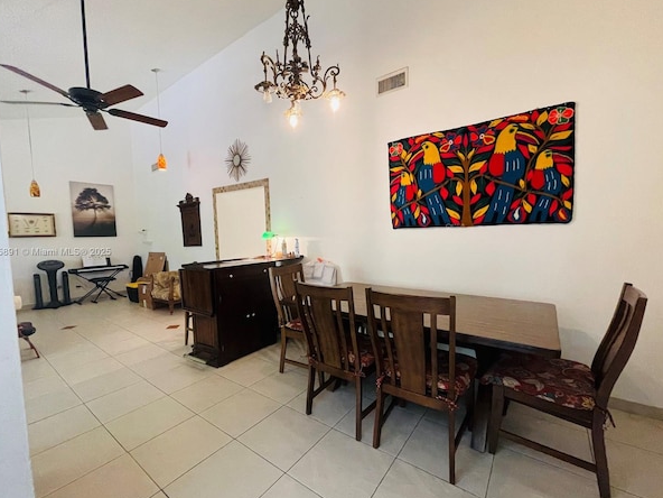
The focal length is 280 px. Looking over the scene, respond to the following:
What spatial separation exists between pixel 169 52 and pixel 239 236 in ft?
10.0

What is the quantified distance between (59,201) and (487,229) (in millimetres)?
7918

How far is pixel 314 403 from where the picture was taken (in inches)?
91.2

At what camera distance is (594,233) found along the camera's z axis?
2163 millimetres

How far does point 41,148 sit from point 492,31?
7911 mm

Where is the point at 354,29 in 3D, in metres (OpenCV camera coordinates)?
(0.25, -2.44, 3.22)

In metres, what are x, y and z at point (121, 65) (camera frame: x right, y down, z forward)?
(-3.42, -2.97, 4.59)

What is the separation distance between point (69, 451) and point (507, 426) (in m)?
2.95

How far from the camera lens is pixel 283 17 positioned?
3.89m

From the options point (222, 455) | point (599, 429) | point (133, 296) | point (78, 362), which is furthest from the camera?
point (133, 296)

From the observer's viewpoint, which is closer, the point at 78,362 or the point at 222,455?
the point at 222,455

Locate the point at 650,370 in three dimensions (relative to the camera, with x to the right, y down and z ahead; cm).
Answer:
(227, 87, 207)

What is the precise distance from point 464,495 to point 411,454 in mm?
341

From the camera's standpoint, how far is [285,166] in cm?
400

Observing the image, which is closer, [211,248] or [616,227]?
[616,227]

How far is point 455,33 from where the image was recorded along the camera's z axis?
2613mm

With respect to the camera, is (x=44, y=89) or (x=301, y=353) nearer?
(x=301, y=353)

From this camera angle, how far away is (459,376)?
174 cm

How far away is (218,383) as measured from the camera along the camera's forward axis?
8.66 ft

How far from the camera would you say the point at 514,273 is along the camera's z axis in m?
2.46

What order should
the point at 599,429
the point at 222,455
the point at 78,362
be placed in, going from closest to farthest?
the point at 599,429, the point at 222,455, the point at 78,362

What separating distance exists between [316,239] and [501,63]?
2538 millimetres

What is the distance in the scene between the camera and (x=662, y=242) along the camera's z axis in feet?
6.51
